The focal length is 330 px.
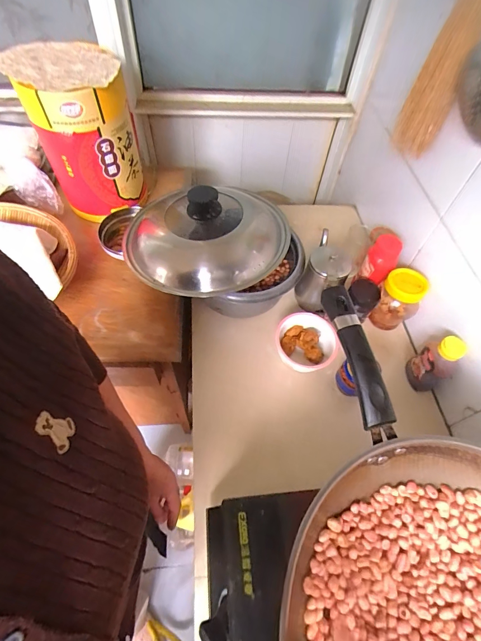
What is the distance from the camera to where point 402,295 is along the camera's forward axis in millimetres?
661

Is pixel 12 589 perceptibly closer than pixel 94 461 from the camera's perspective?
Yes

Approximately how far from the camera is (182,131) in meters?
1.19

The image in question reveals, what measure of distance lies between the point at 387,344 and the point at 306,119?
2.395 feet

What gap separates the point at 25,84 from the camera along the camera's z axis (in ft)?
2.02

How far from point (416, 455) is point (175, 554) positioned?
1.05 m

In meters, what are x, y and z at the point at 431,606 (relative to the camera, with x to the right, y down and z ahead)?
(0.204, 0.306, 0.357)

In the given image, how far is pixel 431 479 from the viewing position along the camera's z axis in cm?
40.3

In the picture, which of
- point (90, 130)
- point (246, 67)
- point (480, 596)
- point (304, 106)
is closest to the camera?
point (480, 596)

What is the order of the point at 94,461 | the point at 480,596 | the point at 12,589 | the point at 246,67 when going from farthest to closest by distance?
the point at 246,67, the point at 480,596, the point at 94,461, the point at 12,589

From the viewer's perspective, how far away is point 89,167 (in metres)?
0.74

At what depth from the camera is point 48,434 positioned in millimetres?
226

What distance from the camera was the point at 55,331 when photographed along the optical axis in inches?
10.33

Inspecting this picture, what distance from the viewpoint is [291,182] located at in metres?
1.25

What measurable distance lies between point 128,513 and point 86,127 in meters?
0.71

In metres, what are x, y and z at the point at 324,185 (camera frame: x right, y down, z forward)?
(0.299, -0.481, 1.194)

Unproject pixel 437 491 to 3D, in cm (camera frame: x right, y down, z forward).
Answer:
(23.5, 20.4, 39.7)

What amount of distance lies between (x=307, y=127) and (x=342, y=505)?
106.1cm

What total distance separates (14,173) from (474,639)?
1133mm

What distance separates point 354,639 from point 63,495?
0.33m

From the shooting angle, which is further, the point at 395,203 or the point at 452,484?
the point at 395,203

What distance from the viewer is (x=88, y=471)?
9.51 inches

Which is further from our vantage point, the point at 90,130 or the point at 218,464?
the point at 90,130
